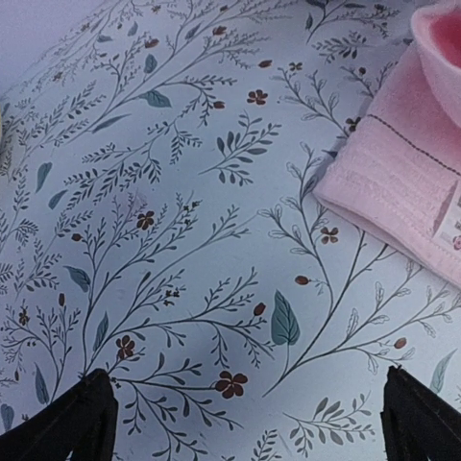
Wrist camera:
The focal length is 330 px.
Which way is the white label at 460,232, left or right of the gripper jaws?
right

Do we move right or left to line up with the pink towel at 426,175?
right

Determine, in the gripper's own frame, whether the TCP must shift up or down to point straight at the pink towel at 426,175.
up

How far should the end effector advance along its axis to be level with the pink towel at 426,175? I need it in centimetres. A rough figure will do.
12 centimeters

